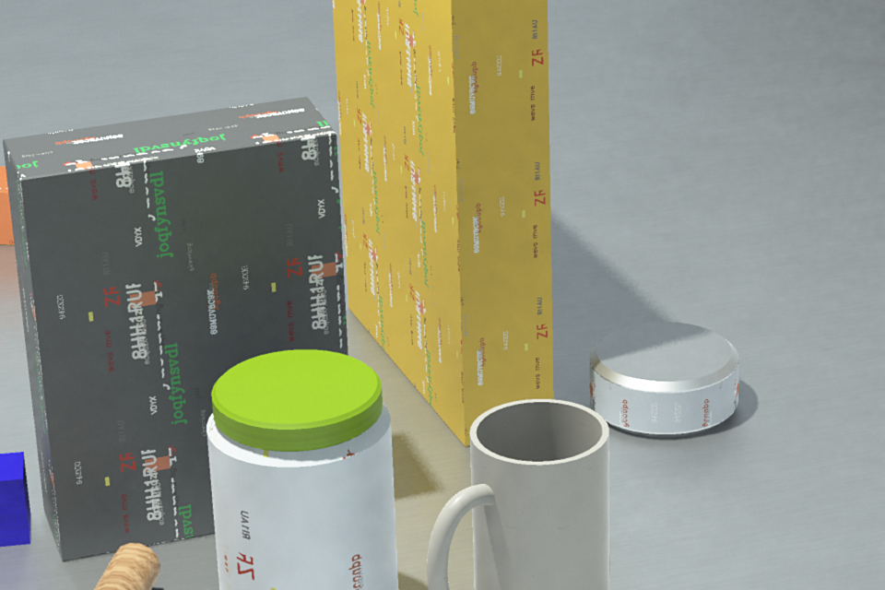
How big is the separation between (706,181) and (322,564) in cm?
63.6

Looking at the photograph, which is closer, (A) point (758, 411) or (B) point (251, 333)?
(B) point (251, 333)

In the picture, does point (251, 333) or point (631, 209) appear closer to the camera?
point (251, 333)

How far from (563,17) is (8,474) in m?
0.881

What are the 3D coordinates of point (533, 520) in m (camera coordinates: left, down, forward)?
(-0.042, 0.105, 1.199)

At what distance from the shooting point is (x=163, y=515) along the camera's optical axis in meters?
1.349

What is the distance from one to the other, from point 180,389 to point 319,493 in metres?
0.143

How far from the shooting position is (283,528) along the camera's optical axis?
1.218 m

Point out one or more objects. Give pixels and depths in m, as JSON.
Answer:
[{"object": "box", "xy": [164, 299], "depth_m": 1.299}, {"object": "jar", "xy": [302, 475], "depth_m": 1.205}]

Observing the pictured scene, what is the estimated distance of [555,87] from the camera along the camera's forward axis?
76.95 inches

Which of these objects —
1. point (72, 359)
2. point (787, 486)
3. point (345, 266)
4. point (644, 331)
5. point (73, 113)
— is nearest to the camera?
point (72, 359)

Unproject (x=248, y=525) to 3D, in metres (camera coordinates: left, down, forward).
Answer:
(0.092, 0.110, 1.225)

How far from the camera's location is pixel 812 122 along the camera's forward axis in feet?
6.143

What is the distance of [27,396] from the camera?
1.515 m

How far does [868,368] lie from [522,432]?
0.340 metres

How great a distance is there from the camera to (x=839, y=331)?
5.115ft

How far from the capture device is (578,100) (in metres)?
1.928

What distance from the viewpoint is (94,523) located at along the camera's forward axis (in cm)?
133.8
